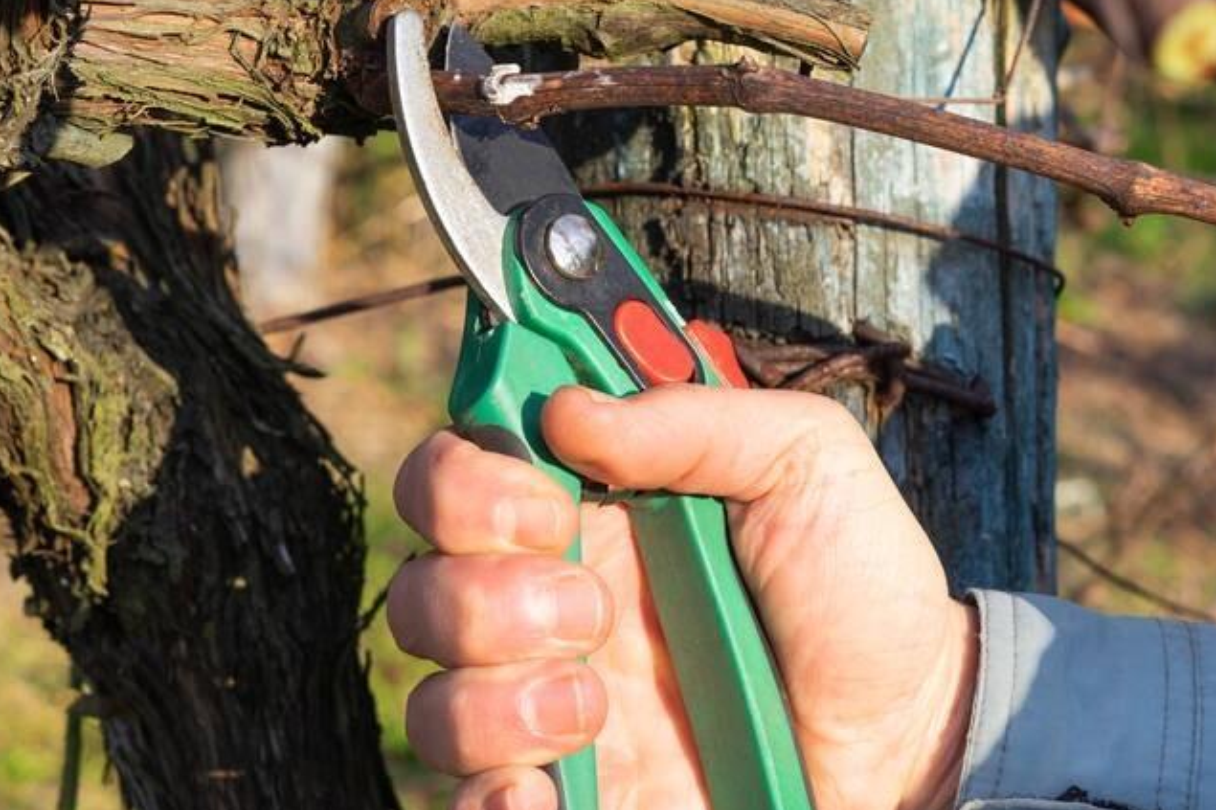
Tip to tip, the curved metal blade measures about 6.6cm.
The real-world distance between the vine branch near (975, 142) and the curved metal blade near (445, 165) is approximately 11.3cm.
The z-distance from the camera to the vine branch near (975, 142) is 55.0cm.
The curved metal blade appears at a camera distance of 54.8cm.
